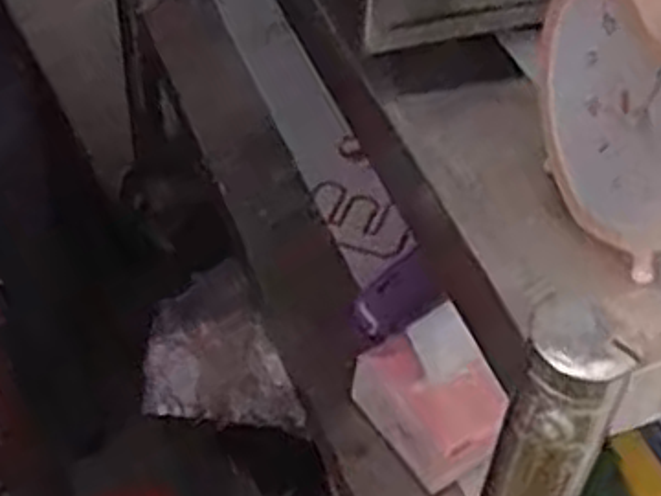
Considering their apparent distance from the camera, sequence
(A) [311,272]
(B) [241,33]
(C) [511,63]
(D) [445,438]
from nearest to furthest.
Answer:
(C) [511,63] < (D) [445,438] < (A) [311,272] < (B) [241,33]

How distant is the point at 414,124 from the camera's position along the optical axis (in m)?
0.511

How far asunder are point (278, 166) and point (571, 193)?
444mm

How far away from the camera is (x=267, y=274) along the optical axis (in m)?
0.861

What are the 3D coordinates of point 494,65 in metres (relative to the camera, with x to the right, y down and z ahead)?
(0.075, -0.083, 0.497)

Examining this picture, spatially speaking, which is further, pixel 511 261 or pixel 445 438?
pixel 445 438

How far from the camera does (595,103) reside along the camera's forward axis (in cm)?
40.9

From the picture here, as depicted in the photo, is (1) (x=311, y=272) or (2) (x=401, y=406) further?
(1) (x=311, y=272)

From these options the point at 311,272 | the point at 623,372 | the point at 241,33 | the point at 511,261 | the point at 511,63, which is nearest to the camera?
the point at 623,372

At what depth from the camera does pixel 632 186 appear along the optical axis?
40.7 centimetres

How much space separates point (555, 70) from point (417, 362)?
286 millimetres

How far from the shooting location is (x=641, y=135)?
1.297 feet

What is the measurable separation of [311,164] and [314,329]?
14.2cm

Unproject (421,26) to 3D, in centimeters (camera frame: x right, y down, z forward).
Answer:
(3.9, -9.6, 47.1)

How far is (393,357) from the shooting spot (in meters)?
0.674

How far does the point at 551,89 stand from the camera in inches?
16.21

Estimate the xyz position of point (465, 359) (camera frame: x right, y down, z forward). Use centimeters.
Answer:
(7.9, 6.5, 64.2)

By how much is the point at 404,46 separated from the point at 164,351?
521 mm

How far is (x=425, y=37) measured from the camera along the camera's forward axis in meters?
0.477

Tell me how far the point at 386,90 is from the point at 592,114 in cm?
11.4

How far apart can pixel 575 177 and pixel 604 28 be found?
59 mm

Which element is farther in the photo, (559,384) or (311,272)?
(311,272)

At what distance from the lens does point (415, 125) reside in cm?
51.2
